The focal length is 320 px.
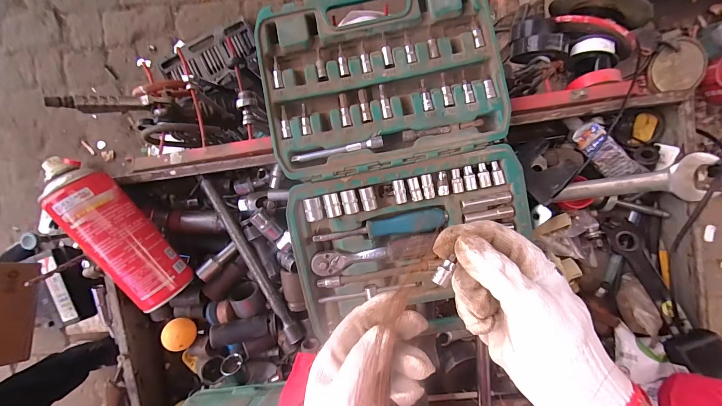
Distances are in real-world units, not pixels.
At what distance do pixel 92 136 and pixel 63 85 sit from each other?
191mm

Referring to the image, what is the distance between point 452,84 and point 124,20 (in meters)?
1.239

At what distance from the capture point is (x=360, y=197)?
0.344 meters

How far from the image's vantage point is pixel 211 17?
1.057 metres

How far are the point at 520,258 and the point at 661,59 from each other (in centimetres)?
98.5

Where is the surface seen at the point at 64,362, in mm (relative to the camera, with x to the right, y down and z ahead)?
(-954, 514, 1040)

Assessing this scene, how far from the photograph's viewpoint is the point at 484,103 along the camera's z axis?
335 millimetres

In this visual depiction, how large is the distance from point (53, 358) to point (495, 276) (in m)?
1.459

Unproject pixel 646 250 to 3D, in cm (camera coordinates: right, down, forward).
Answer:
(36.1, 6.0, 40.7)

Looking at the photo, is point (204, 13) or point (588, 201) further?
point (204, 13)

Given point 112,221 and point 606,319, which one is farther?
point 606,319

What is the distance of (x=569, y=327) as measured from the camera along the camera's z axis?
19.8 cm

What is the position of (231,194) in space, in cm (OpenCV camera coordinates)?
(-16.8, -1.1, 42.0)

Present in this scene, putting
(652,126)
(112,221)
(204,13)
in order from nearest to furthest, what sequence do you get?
1. (112,221)
2. (652,126)
3. (204,13)

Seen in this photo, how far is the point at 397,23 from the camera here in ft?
1.143

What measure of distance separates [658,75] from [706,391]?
949 millimetres

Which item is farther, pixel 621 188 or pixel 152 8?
pixel 152 8

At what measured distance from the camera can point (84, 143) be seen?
113.9 centimetres

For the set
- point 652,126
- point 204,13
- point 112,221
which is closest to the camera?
point 112,221

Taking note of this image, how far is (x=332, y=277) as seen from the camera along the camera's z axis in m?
0.364

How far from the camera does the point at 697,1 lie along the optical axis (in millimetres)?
906

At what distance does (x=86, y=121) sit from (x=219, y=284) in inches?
43.72

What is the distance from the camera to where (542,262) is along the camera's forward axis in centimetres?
23.3
